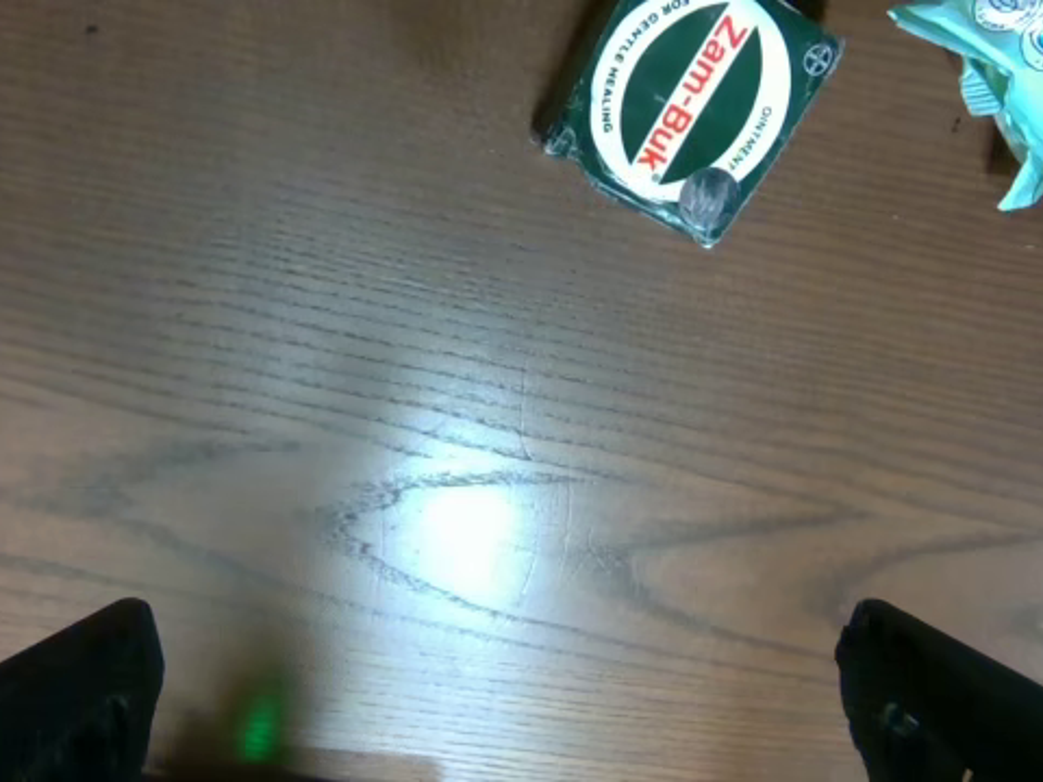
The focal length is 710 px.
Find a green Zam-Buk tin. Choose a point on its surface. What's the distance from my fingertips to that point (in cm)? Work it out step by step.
Where the fingertips would meet: at (487, 642), depth ≈ 9.5 cm
Green Zam-Buk tin: at (702, 74), depth ≈ 18.7 cm
Forward = object depth - fingertip depth = 18.7 - 9.5 = 9.2 cm
Right of the fingertips ≈ 5.6 cm
Down from the fingertips ≈ -11.8 cm
Distance = sqrt(forward^2 + right^2 + down^2) = sqrt(9.2^2 + 5.6^2 + (-11.8)^2) = 16.0 cm
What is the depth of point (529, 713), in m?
0.327
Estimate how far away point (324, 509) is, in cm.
27.5
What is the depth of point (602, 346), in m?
0.248
